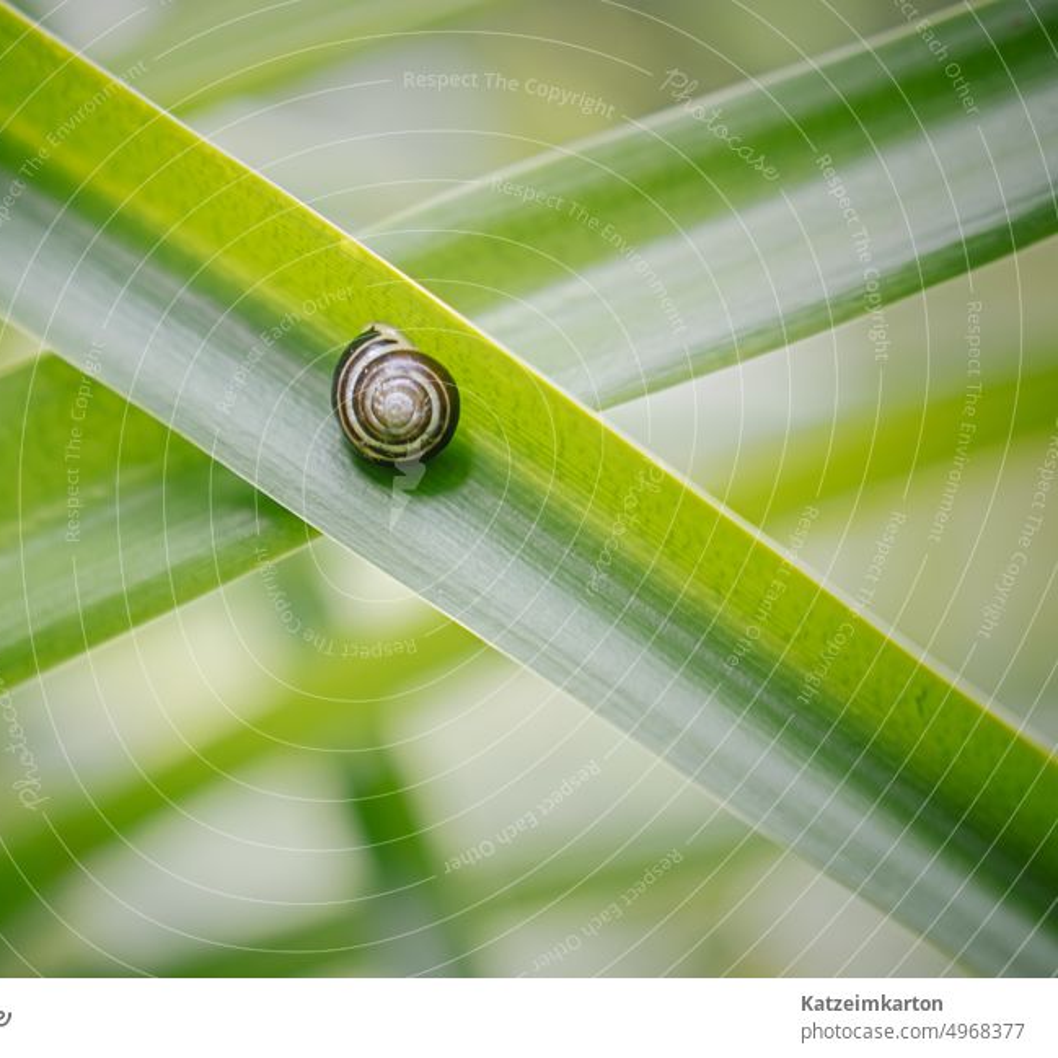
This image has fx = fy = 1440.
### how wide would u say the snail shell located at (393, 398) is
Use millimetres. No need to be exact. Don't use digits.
twenty millimetres

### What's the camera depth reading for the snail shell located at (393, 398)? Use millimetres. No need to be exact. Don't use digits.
one hundred ninety-nine millimetres

